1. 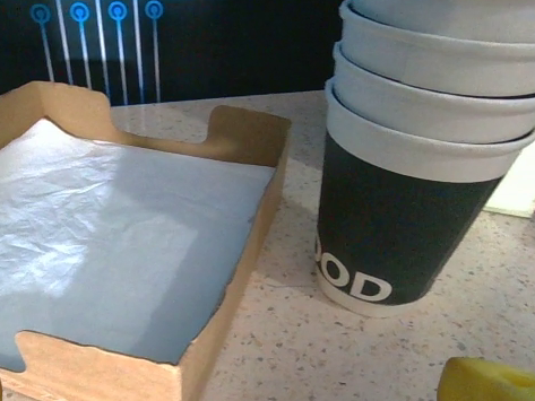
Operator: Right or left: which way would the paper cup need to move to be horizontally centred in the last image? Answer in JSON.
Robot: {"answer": "left"}
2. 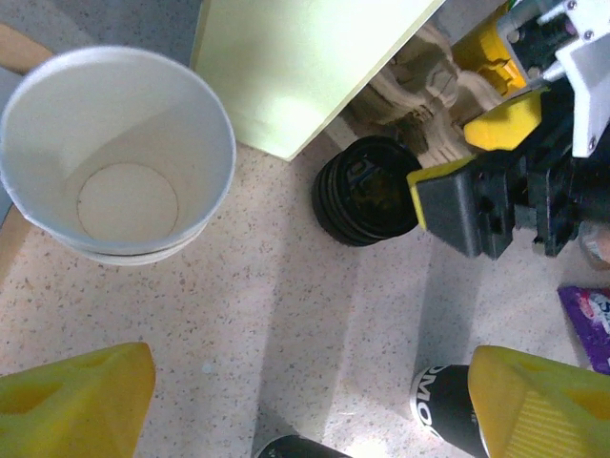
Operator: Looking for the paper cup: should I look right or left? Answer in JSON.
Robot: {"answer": "left"}
